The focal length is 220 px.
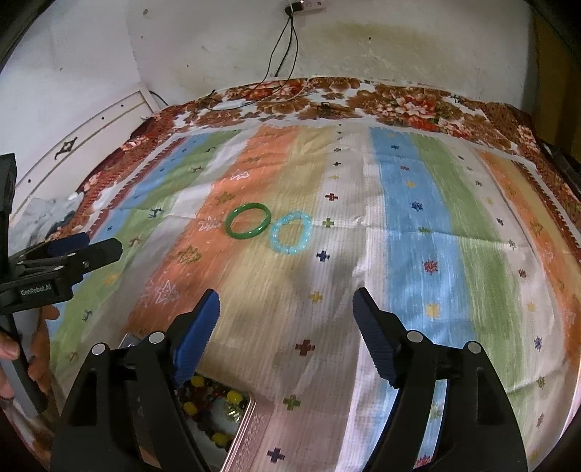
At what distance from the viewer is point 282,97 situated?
76.4 centimetres

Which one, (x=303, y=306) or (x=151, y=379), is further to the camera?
(x=303, y=306)

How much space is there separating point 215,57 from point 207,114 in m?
0.34

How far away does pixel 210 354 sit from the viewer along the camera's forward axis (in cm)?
20.5

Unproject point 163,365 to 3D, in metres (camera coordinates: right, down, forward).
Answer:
(-0.045, 0.046, 0.061)

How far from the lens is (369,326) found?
9.0cm

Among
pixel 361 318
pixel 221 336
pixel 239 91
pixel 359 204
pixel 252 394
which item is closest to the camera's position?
pixel 361 318

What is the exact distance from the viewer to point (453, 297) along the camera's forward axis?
0.21 m

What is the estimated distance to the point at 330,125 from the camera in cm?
56.5

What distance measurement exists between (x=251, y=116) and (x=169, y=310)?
713 mm

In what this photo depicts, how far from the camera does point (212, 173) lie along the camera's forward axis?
464mm

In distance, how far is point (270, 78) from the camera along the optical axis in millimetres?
830

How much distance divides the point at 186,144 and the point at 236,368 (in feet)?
2.25

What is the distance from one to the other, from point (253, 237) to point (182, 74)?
1131 millimetres

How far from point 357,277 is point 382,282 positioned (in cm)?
3.0

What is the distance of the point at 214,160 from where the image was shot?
0.51 metres

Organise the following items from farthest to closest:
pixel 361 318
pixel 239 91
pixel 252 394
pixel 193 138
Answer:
pixel 239 91 → pixel 193 138 → pixel 252 394 → pixel 361 318

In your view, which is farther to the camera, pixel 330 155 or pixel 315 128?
pixel 315 128

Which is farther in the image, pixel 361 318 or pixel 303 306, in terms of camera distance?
pixel 303 306

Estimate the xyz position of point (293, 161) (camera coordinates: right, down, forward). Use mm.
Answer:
(7, -160, 452)

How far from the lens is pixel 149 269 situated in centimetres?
29.2

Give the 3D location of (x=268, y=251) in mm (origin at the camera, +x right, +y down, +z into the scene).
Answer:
(-29, 19, 295)

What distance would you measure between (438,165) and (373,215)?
0.26 metres
